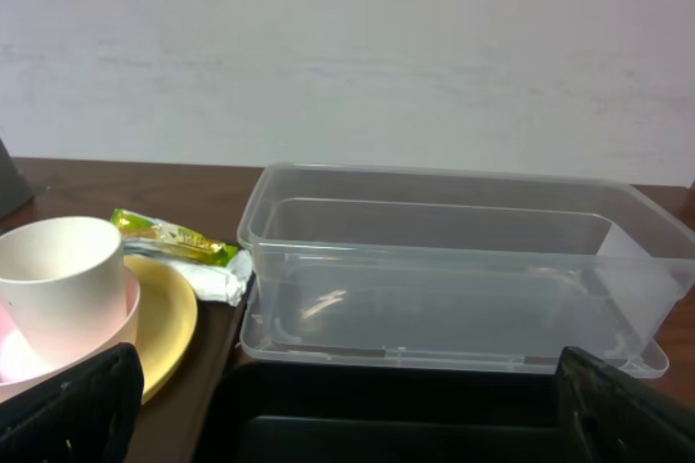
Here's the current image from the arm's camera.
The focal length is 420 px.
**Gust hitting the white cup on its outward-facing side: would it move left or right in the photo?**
right

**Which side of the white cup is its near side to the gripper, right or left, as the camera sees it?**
right

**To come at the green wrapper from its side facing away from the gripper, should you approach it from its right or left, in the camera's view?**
left

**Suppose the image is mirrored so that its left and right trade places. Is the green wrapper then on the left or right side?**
right

